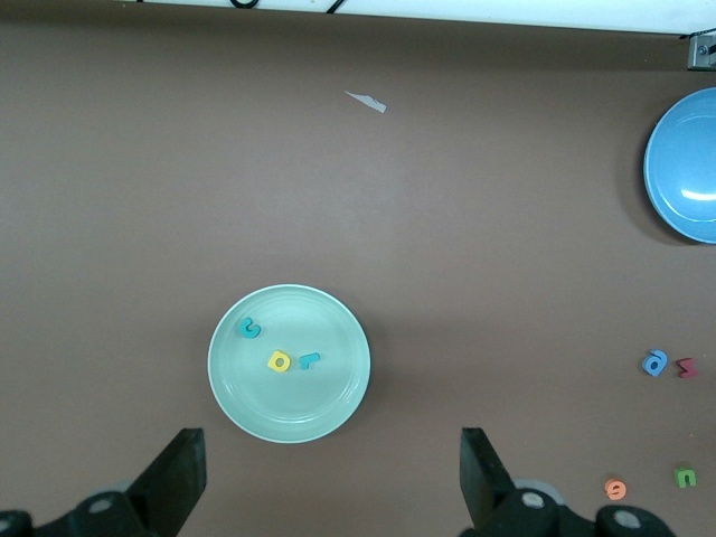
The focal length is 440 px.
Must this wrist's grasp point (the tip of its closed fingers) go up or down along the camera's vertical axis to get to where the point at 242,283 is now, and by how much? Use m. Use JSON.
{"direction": "up", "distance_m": 0.049}

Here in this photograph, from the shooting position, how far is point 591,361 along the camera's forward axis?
576mm

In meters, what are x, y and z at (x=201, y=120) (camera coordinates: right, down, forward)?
(-0.199, -0.191, 0.538)

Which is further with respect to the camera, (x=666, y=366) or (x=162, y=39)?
(x=666, y=366)

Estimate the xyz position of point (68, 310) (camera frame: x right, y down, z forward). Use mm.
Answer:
(-369, 47, 542)

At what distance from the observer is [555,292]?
1.867ft

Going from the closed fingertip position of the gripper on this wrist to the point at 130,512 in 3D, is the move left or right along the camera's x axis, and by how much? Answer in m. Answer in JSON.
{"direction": "left", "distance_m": 0.044}

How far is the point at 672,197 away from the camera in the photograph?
0.56 metres

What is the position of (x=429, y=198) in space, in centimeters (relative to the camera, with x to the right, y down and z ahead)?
(8.6, -9.6, 55.6)

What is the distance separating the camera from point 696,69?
56.4 cm

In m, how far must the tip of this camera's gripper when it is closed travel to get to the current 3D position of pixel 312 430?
0.41

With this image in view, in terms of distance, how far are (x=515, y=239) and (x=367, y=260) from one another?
194mm

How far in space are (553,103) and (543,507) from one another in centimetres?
57.1

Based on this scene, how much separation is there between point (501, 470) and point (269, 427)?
471 millimetres

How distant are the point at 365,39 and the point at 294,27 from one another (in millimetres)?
89

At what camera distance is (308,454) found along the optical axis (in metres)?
0.56

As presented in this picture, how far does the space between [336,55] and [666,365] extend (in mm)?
597

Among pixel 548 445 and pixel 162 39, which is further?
pixel 548 445

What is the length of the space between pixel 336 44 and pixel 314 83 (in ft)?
0.18

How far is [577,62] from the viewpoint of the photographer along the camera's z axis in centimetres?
55.6

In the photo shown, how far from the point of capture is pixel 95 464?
0.55 meters

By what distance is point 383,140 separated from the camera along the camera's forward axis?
0.55 m

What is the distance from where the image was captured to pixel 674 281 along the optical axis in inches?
22.67

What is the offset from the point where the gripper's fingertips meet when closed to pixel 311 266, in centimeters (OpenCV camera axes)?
(-5.3, -7.1, 38.9)
